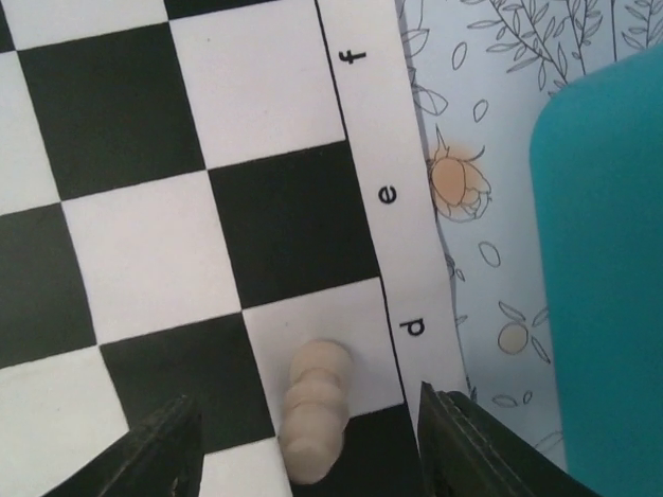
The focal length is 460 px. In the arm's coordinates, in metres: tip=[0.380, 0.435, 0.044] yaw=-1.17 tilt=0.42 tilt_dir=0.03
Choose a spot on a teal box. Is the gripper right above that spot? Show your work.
Teal box: pixel (644, 143)
Spot straight below the gripper: (316, 409)
Gap right in the picture ≈ 0.061 m
Gap up in the picture ≈ 0.055 m
Picture right, in the arm's axes = (cos(yaw), sin(yaw)) = (cos(-1.17), sin(-1.17)) = (0.390, -0.921)
Picture up, in the arm's axes = (-sin(yaw), cos(yaw)) = (0.921, 0.390)
Move = gap right × picture right + gap up × picture up = 0.061 × (0.390, -0.921) + 0.055 × (0.921, 0.390) = (0.074, -0.035) m
Goal = tip + move = (0.380, 0.435) + (0.074, -0.035) = (0.454, 0.400) m
Length of the move = √(0.074² + (-0.035)²) = 0.082 m
Lined up (within 0.02 m)? 0.082 ≥ 0.02, so no
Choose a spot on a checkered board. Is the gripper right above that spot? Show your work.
Checkered board: pixel (145, 200)
Spot straight below the gripper: (316, 409)
Gap right in the picture ≈ -0.041 m
Gap up in the picture ≈ 0.048 m
Picture right, in the arm's axes = (cos(yaw), sin(yaw)) = (cos(-1.17), sin(-1.17)) = (0.390, -0.921)
Picture up, in the arm's axes = (-sin(yaw), cos(yaw)) = (0.921, 0.390)
Move = gap right × picture right + gap up × picture up = -0.041 × (0.390, -0.921) + 0.048 × (0.921, 0.390) = (0.028, 0.056) m
Goal = tip + move = (0.380, 0.435) + (0.028, 0.056) = (0.408, 0.491) m
Length of the move = √(0.028² + 0.056²) = 0.063 m
Lined up (within 0.02 m)? 0.063 ≥ 0.02, so no
